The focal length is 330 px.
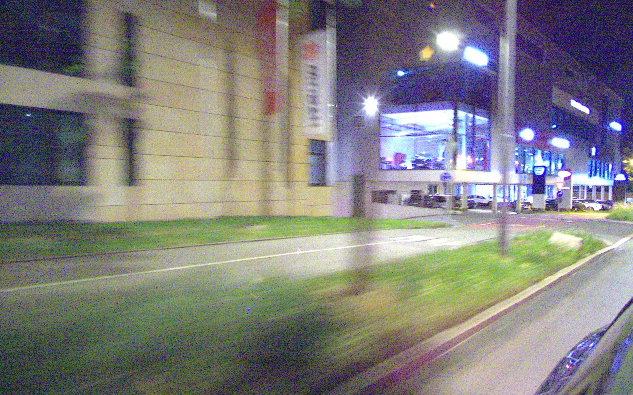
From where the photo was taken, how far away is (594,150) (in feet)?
167

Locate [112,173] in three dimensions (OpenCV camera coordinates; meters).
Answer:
(-6.65, -0.64, 10.90)

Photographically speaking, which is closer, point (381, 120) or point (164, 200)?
point (381, 120)

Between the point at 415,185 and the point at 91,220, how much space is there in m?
38.7

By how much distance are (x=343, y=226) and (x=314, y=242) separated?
2.88 metres

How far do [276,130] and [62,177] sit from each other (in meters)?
8.13

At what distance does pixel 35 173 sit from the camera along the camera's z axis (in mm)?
9773

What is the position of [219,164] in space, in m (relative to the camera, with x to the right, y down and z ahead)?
(-3.76, -1.15, 13.25)

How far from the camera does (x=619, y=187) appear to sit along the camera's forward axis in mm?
53156

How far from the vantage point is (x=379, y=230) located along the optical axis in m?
11.4

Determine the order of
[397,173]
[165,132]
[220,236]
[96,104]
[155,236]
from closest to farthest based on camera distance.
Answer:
1. [155,236]
2. [220,236]
3. [96,104]
4. [165,132]
5. [397,173]

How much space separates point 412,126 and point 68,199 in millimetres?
24726

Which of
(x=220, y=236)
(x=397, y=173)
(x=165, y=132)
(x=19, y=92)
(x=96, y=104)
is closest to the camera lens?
(x=220, y=236)

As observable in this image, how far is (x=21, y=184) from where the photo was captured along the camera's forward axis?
9448 millimetres

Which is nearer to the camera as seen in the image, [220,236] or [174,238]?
[174,238]

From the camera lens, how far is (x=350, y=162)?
29879mm

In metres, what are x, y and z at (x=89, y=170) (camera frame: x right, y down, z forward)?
(-7.18, -0.72, 10.55)

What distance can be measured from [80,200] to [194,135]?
430 centimetres

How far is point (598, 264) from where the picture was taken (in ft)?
23.5

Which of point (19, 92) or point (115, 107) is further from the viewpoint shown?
point (115, 107)

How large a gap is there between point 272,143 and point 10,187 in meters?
8.98

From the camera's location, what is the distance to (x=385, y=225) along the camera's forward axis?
12414mm

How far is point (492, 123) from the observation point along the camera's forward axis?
30383 millimetres
